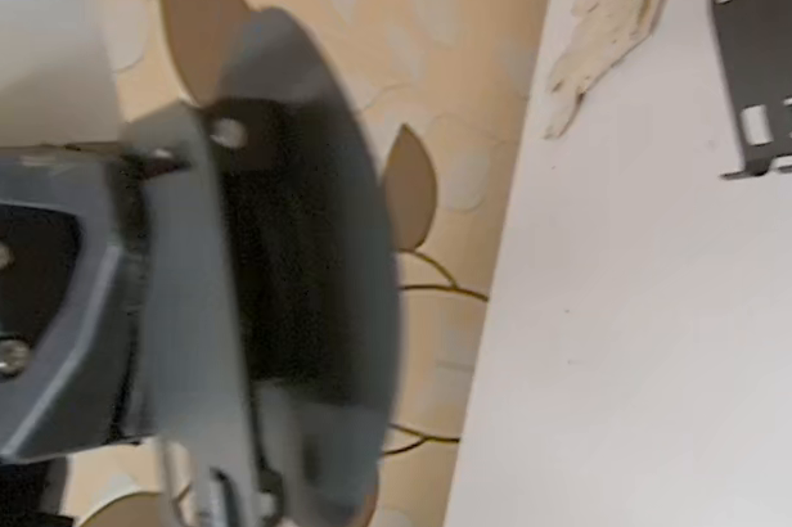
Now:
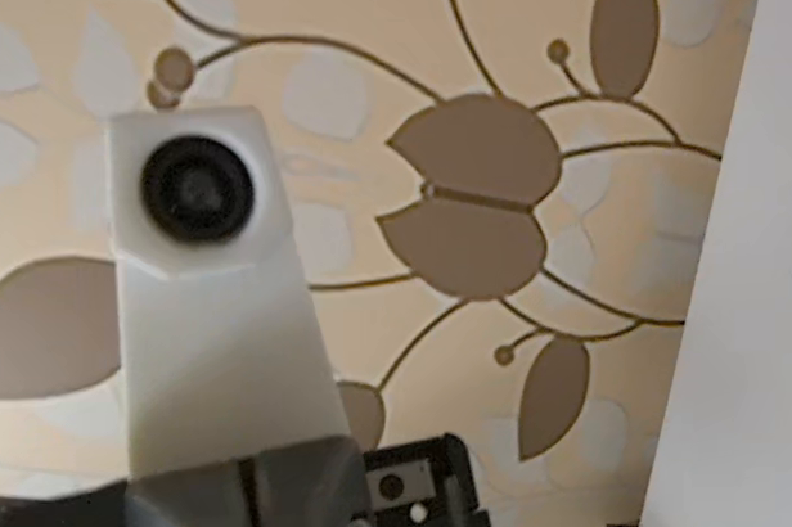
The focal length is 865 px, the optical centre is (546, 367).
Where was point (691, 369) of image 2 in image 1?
[462, 481]
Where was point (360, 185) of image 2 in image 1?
hidden
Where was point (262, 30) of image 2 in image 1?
hidden
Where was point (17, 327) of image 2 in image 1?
out of view
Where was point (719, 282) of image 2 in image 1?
[487, 397]
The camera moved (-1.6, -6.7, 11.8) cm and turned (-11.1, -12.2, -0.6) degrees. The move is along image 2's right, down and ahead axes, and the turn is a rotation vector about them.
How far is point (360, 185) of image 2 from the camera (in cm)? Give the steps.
Same point in image 1: hidden, so can't triangulate
Depth by eye ≈ 67.3 cm
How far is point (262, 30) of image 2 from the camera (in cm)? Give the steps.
Same point in image 1: hidden, so can't triangulate
Depth by eye ≈ 63.0 cm
